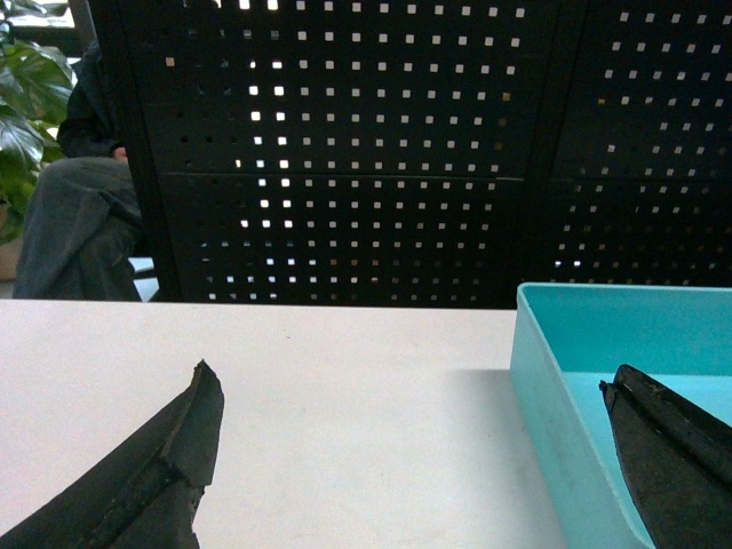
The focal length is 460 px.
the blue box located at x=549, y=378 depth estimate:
13.5 in.
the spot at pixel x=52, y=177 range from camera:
41.2 in.
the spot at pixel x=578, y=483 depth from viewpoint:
11.6 in.
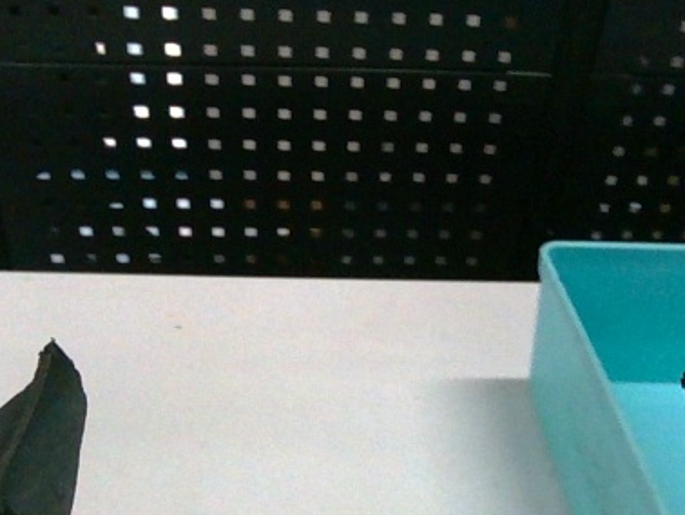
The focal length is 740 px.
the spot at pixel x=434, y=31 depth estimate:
28.5 in.
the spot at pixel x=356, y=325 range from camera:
20.2 in.
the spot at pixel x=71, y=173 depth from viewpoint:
30.7 in.
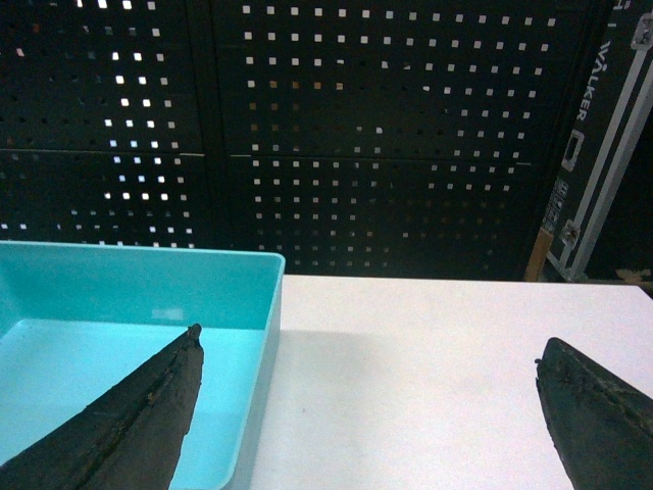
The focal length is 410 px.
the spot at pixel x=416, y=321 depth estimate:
19.5 in.
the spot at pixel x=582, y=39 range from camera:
26.0 in.
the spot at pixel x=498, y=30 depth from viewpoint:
25.7 in.
